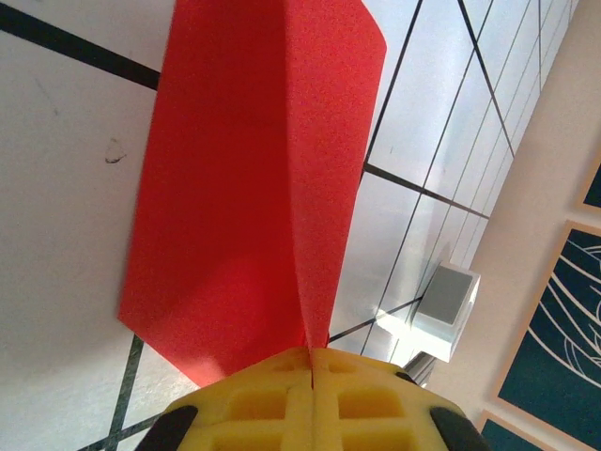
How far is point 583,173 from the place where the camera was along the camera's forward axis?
0.571 meters

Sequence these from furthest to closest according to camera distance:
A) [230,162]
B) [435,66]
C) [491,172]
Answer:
[491,172] → [435,66] → [230,162]

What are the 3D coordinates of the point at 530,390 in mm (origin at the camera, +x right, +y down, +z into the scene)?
(384, 270, 610)

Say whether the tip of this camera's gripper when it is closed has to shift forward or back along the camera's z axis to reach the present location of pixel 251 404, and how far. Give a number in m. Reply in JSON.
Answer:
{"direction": "back", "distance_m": 0.021}

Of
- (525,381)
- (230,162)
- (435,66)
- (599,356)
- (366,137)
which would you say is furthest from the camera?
(525,381)

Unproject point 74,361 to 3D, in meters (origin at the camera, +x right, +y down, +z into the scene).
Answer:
(-0.054, 0.032, 0.089)

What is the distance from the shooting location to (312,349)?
0.277 feet

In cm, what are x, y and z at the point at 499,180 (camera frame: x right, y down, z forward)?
(29.1, -6.8, 53.5)

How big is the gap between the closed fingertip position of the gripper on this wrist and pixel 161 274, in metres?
0.044

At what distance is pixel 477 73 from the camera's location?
26.8 centimetres

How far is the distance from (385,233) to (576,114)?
543 millimetres

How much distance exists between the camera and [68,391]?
0.090 metres

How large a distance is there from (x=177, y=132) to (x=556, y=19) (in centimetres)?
54.6

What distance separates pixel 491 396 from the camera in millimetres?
639

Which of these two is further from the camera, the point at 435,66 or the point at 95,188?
the point at 435,66

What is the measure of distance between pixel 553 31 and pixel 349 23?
49.0cm

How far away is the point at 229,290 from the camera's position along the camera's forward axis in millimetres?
116

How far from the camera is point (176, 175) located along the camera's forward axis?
0.091 metres

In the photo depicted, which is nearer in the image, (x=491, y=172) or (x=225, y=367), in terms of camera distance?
(x=225, y=367)

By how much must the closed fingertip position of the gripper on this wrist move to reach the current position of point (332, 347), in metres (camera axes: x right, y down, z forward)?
(0.019, 0.039, 0.132)

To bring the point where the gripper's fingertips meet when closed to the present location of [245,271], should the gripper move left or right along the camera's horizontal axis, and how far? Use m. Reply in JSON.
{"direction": "left", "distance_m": 0.018}

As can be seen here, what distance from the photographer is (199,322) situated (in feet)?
0.366

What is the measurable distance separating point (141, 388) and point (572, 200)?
2.216 feet

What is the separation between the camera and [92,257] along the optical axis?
83mm

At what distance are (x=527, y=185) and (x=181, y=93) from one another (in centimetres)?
65.9

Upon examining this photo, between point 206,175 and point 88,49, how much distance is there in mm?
37
